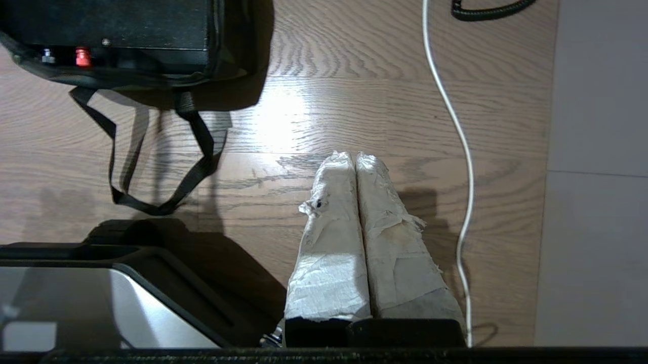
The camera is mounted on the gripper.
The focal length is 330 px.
Operator: depth check: the surface at (10, 213) vs the surface at (78, 98), which is farther
(A) the surface at (10, 213)
(B) the surface at (78, 98)
Robot: A
Operator: How far is the bag at pixel (225, 50) from me, looking through this camera?
(A) 150.1 cm
(B) 78.5 cm
(C) 21.5 cm
(D) 41.1 cm
Robot: D
Operator: What is the direct line distance between the bag at pixel (225, 50) and the surface at (618, 333)?
(A) 121.0 cm
(B) 61.8 cm
(C) 31.6 cm
(D) 236.8 cm
Robot: B
Operator: I'd like the distance from the camera to the surface at (618, 333).
(A) 84.4 cm
(B) 41.1 cm
(C) 20.0 cm
(D) 9.7 cm
Robot: B
Operator: Which is closer to the camera if you compare the surface at (110, 31) and the surface at (387, 126)?
(A) the surface at (387, 126)
(B) the surface at (110, 31)
Robot: B
